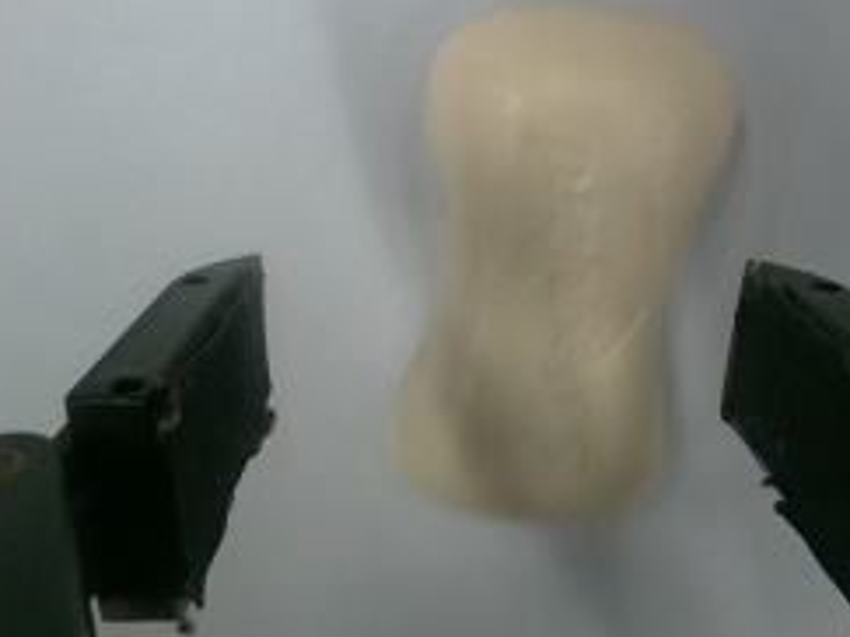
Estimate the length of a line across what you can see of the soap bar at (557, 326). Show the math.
Physical size ≈ 9.0 cm
Opposite edges: (538, 515), (591, 4)
Size in the image = √((591 − 538)² + (515 − 4)²) = 514 px
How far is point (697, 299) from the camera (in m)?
0.157
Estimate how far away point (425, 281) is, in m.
0.158
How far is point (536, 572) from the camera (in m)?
0.178
